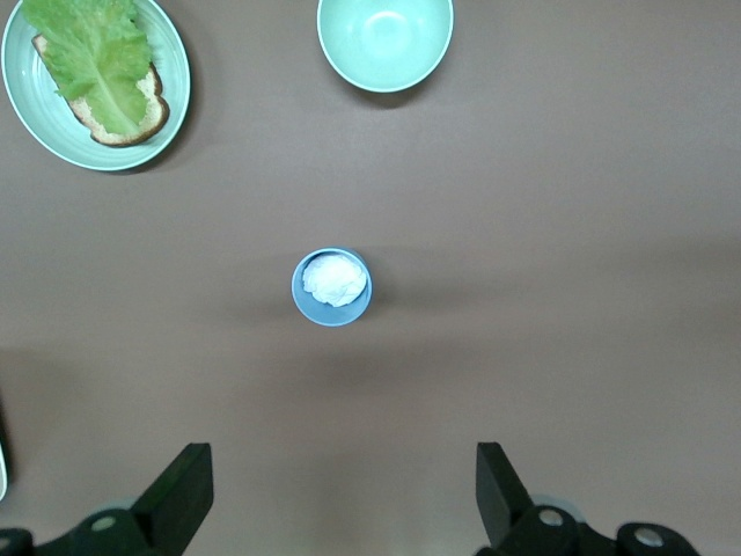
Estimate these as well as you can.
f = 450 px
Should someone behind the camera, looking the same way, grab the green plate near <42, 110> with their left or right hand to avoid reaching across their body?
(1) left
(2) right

1

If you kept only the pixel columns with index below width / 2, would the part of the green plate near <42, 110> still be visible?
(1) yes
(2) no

1

